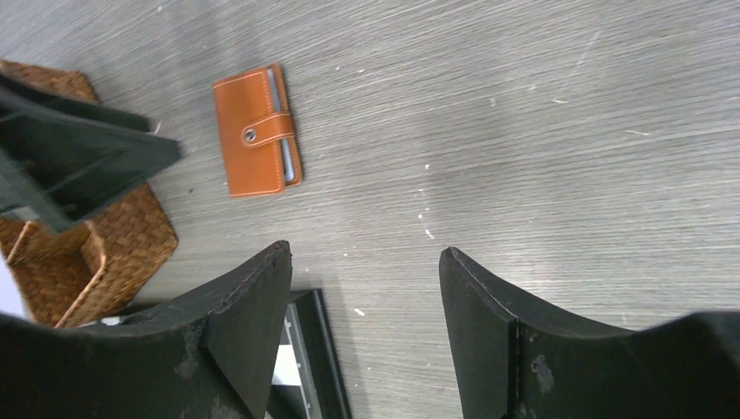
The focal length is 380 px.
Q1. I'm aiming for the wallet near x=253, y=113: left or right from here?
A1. left

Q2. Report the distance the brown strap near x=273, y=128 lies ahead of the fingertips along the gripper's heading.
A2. 0.167 meters

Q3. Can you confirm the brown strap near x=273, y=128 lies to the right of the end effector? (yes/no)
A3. no

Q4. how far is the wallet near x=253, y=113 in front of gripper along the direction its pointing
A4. 0.184 meters

